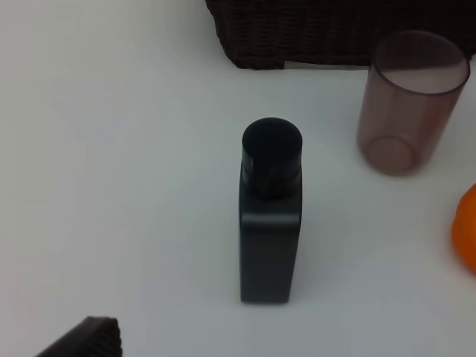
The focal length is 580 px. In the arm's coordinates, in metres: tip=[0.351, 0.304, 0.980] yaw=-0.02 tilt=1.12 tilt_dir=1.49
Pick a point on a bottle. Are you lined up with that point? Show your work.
Bottle: pixel (269, 218)
Spot straight below the gripper: below the image
Gap right in the image ≈ -0.002 m
Gap up in the image ≈ 0.125 m
Image right, in the arm's axes = (cos(yaw), sin(yaw)) = (cos(-0.02), sin(-0.02)) = (1.000, -0.020)
Image up, in the arm's axes = (-sin(yaw), cos(yaw)) = (0.020, 1.000)
Move = gap right × image right + gap up × image up = -0.002 × (1.000, -0.020) + 0.125 × (0.020, 1.000) = (0.001, 0.125) m
New position = tip + move = (0.351, 0.304) + (0.001, 0.125) = (0.352, 0.429) m
Distance to move = √(0.001² + 0.125²) = 0.125 m
Lined up (within 0.02 m)? 0.125 ≥ 0.02, so no
